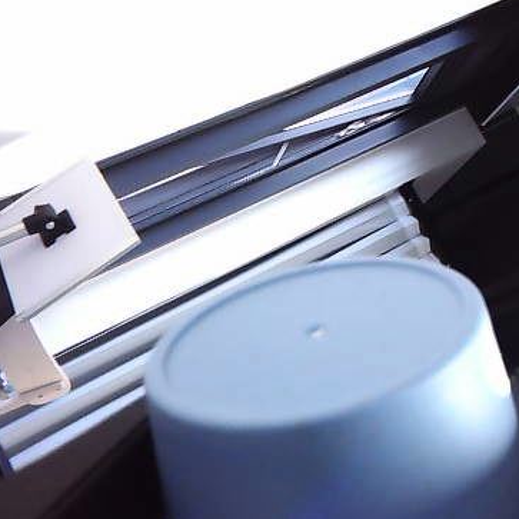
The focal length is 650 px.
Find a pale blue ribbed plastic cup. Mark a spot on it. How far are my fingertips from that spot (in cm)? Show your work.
Where the fingertips would meet: at (350, 393), depth ~ 13.3 cm
Pale blue ribbed plastic cup: at (342, 455), depth ~ 9.0 cm
Ahead = object depth - fingertip depth = 9.0 - 13.3 = -4.3 cm
Right of the fingertips ~ -0.1 cm
Down from the fingertips ~ 0.0 cm
Total distance = sqrt(ahead**2 + right**2 + down**2) = sqrt((-4.3)**2 + (-0.1)**2 + 0.0**2) = 4.3 cm
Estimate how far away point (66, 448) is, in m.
0.10
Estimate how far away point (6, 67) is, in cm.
87.3
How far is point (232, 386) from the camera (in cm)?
9.9
